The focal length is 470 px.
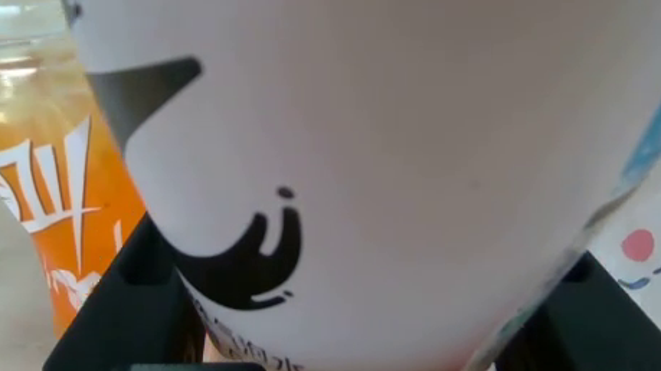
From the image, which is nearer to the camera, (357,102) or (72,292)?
(357,102)

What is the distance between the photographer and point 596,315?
0.08 meters

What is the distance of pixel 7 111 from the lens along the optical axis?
11.3 centimetres

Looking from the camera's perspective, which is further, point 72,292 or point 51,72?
point 72,292

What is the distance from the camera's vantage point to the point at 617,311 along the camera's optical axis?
0.08m

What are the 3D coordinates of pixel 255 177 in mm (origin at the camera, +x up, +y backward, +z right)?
(1, -52, -8)

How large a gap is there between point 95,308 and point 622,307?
0.280 feet

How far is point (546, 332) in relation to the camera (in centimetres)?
7.6

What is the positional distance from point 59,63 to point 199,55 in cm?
8.9

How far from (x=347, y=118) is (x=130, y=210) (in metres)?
0.12

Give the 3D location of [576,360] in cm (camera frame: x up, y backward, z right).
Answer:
(-2.5, -7.0, 3.5)

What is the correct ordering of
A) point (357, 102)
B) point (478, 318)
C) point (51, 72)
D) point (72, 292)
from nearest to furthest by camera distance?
point (357, 102), point (478, 318), point (51, 72), point (72, 292)

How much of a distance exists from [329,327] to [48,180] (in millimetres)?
104

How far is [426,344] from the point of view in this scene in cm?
6.7

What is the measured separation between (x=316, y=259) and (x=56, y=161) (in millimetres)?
102

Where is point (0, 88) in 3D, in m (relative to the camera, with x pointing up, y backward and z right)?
(0.024, -0.110, -0.081)

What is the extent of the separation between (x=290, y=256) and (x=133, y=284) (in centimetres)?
4.0

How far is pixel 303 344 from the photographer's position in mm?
68

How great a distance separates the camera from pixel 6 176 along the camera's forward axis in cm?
12.5

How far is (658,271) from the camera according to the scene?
141 mm

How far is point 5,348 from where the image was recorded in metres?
0.18

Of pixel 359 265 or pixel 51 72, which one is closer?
pixel 359 265

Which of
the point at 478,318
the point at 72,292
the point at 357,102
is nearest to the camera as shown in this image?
the point at 357,102
